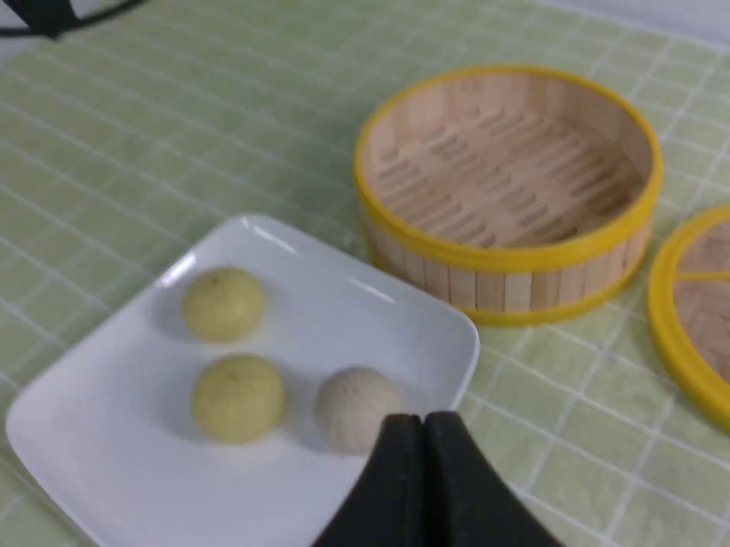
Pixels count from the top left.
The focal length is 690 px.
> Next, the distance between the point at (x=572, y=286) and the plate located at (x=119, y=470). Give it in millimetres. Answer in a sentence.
The Euclidean distance from the point at (x=572, y=286) to the plate located at (x=119, y=470) measures 310 millimetres.
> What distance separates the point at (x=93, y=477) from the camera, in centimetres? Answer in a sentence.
Measured from the camera, the point at (x=93, y=477) is 42.8 centimetres away.
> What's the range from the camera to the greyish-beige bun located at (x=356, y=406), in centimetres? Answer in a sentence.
The greyish-beige bun located at (x=356, y=406) has a depth from the camera of 40.0 centimetres.
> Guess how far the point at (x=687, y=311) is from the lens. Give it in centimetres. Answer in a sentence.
The distance from the camera to the point at (x=687, y=311) is 44.6 centimetres.
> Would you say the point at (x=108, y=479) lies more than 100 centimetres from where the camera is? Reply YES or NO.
NO
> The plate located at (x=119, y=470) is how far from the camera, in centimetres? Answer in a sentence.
Looking through the camera, the plate located at (x=119, y=470) is about 43.0 centimetres away.
